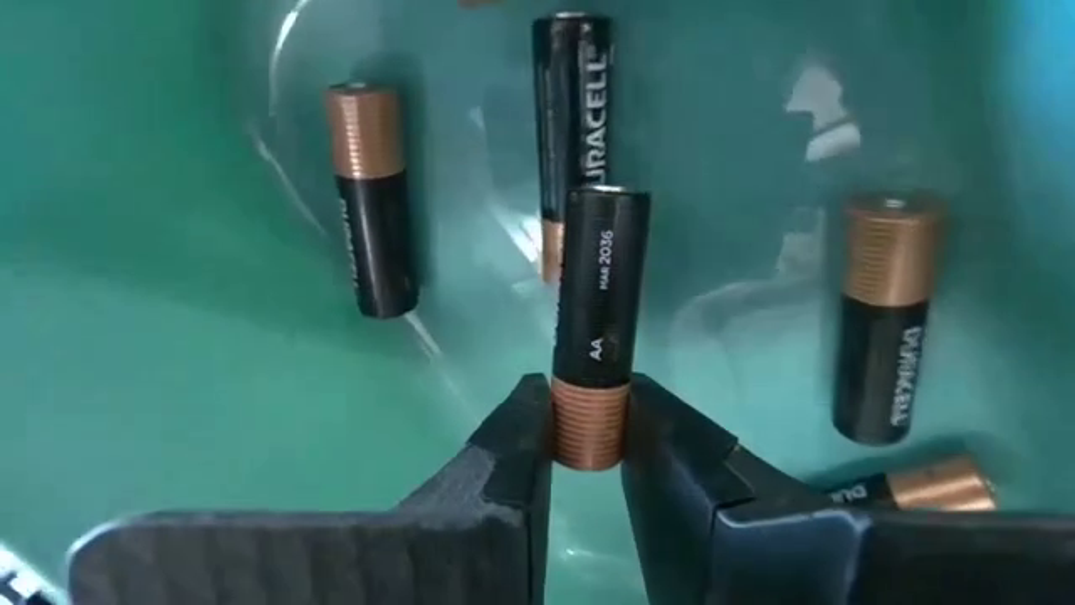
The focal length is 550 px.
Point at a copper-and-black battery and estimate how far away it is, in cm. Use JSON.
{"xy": [573, 34], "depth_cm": 8.6}
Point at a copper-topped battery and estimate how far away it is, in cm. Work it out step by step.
Location: (363, 106)
Edge pixels: (361, 84), (368, 177)
Apparent span = √((368 − 361)² + (177 − 84)²) = 93 px
Physical span ≈ 1.7 cm
Depth = focal length × physical span ÷ apparent span = 550 × 1.7 ÷ 93 = 10.1 cm
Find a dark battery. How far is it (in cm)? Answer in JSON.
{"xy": [946, 486], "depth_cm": 11.3}
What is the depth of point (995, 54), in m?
0.081
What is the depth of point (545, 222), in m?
0.105
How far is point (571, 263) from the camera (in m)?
0.085
